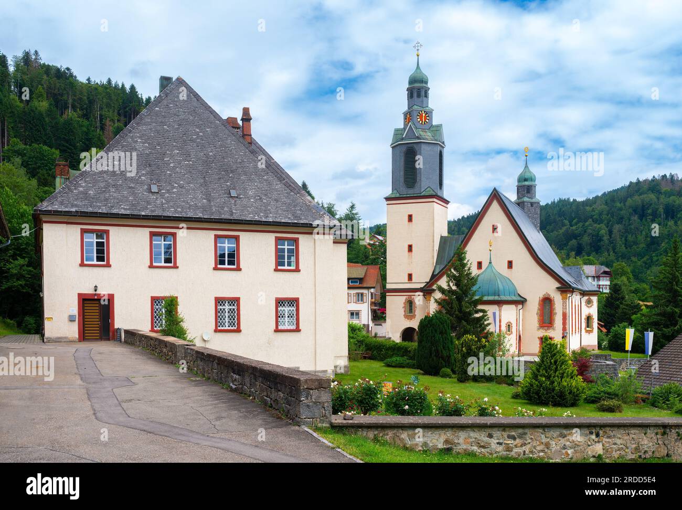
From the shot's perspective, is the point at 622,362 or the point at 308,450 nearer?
the point at 308,450

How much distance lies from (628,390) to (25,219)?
43.7m

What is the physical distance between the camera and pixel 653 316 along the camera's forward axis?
51.3 metres

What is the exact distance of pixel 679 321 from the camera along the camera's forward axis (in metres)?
49.2

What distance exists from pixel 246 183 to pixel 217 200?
2.05 m

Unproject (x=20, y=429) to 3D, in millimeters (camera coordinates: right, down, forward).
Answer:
(-4529, 2470, 8711)

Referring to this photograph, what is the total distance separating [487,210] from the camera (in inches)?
2090

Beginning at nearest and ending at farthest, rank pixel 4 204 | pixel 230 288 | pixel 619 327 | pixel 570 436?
1. pixel 570 436
2. pixel 230 288
3. pixel 4 204
4. pixel 619 327

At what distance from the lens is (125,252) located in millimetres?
27656

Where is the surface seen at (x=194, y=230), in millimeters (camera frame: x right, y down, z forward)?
(-6854, -1140, 28844)

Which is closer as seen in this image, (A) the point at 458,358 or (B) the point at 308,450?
(B) the point at 308,450

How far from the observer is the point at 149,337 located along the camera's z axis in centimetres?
2022

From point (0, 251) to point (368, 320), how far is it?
3889 cm

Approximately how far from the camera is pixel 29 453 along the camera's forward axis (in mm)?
7398

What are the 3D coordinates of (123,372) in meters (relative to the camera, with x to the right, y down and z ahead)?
(-5.28, 2.86, 14.99)

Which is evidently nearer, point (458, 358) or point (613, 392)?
point (613, 392)

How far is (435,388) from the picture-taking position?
99.6 ft

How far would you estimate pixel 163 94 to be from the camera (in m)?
32.4

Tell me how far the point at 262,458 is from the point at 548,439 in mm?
6139

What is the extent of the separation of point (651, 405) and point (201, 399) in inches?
717

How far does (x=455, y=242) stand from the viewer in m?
56.2

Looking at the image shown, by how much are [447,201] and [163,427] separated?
52176mm

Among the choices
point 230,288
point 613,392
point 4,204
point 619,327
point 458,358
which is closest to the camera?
point 613,392
